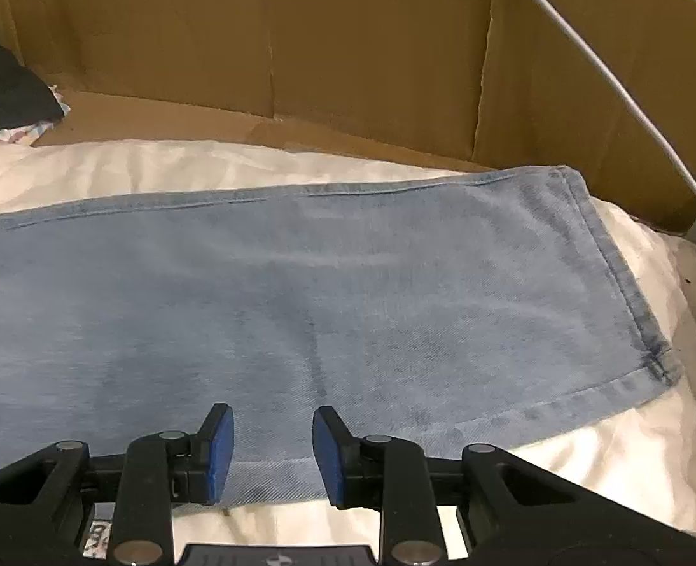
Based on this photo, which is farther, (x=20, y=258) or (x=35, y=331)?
(x=20, y=258)

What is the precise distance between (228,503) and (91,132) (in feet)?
1.490

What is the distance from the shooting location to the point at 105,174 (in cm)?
36.6

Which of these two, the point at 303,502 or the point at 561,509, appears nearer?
the point at 561,509

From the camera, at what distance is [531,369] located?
26.1cm

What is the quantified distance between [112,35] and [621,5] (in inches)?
20.88

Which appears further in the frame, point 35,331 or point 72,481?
point 35,331

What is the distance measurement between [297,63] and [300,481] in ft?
1.213

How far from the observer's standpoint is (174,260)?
301 mm

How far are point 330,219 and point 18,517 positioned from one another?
0.964ft

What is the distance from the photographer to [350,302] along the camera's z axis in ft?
0.939

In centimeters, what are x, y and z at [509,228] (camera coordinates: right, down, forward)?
(11.8, -4.0, 33.1)

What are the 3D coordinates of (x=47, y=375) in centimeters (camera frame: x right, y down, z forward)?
(-17.8, 5.4, 23.7)

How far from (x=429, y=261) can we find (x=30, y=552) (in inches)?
11.23

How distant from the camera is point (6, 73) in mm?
468

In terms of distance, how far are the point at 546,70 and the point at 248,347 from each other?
1.012 feet

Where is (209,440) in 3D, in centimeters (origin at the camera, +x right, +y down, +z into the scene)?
(-3.1, 3.6, 10.0)

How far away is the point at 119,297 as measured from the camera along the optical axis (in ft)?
0.916

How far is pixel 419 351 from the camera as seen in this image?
0.266m

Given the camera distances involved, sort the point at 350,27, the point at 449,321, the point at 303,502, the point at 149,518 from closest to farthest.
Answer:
the point at 149,518
the point at 303,502
the point at 449,321
the point at 350,27

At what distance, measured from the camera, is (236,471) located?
8.45 inches

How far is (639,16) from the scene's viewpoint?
260 millimetres

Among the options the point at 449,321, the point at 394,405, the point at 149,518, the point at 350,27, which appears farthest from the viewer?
the point at 350,27
